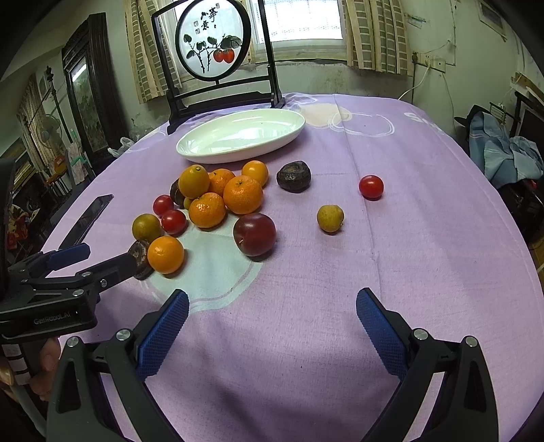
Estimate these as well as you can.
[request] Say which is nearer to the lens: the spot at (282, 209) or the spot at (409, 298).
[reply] spot at (409, 298)
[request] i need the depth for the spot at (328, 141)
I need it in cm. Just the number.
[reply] 34.4
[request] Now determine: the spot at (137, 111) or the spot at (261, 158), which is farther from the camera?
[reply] spot at (137, 111)
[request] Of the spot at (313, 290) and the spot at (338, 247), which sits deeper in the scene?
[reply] spot at (338, 247)
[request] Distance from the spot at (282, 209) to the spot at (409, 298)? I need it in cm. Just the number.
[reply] 16.4
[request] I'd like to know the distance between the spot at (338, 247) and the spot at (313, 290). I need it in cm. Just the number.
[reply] 5.2
